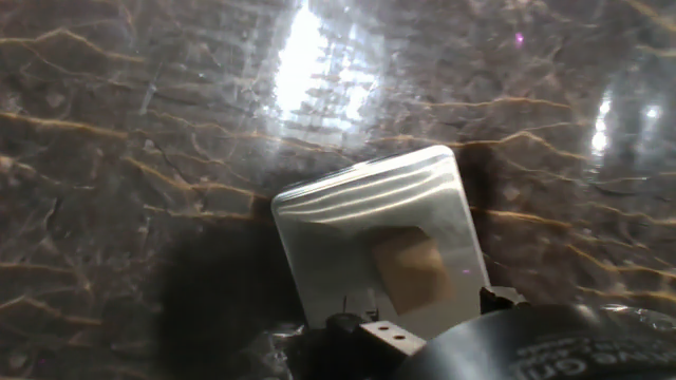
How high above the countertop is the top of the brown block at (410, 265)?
4.0 centimeters

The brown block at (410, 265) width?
3.2 centimeters

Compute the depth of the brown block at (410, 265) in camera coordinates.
24.6 centimeters

